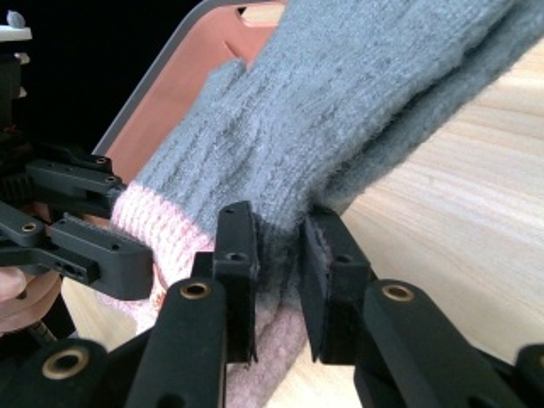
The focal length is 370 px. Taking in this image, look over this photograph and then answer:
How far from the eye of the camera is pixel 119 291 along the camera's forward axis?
0.133m

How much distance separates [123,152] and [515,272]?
1.204ft

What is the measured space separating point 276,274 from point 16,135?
169 millimetres

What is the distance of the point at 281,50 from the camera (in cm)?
13.4

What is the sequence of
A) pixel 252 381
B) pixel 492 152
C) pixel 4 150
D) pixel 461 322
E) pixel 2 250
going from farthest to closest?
pixel 492 152, pixel 461 322, pixel 4 150, pixel 2 250, pixel 252 381

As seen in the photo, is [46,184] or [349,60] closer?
[349,60]

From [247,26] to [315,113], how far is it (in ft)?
1.116

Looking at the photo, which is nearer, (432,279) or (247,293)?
(247,293)

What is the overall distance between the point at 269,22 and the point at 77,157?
26.4 cm

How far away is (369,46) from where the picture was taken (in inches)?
3.77

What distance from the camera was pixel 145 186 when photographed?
13.5 centimetres

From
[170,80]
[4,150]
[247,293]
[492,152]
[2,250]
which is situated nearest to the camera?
[247,293]

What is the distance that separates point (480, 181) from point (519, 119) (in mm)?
47

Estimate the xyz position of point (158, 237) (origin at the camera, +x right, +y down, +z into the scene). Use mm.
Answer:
(-40, 12, 126)

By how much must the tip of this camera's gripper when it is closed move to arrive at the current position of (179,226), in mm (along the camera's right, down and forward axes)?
(-30, 1, 12)

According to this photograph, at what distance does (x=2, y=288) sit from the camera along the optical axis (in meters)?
0.147

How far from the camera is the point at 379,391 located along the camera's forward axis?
2.59 inches

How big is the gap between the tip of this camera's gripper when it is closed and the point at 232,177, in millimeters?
20

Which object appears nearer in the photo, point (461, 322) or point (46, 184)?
point (46, 184)

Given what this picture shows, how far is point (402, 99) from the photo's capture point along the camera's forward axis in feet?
0.286

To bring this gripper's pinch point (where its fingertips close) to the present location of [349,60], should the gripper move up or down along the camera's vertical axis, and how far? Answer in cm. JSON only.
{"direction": "up", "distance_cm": 4.4}

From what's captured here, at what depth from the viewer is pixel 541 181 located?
8.92 inches

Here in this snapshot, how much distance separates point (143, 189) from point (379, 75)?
9.0cm

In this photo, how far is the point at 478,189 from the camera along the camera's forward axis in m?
0.243

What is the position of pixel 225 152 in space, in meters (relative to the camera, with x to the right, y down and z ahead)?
(-0.016, -0.018, 0.127)

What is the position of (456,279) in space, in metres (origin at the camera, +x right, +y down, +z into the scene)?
(0.107, 0.044, 0.227)

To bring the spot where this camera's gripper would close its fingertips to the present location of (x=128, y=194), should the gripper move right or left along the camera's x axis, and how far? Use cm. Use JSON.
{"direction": "left", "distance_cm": 5.4}
